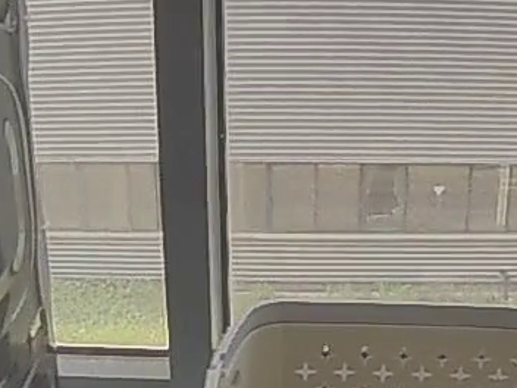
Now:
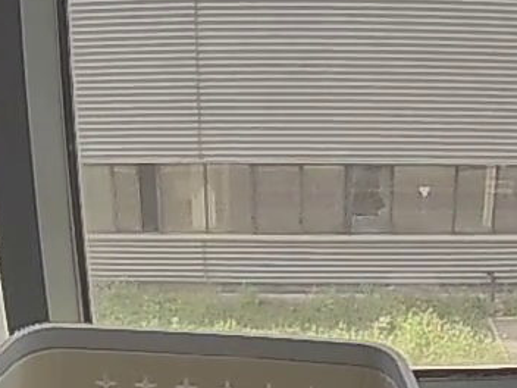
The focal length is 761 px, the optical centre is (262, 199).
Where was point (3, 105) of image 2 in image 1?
[179, 92]
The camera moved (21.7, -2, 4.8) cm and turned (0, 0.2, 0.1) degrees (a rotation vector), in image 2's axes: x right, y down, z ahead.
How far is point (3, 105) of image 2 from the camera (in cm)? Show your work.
Match in image 1: (179, 92)
Lens distortion: too large to triangulate
Depth ≈ 93.7 cm
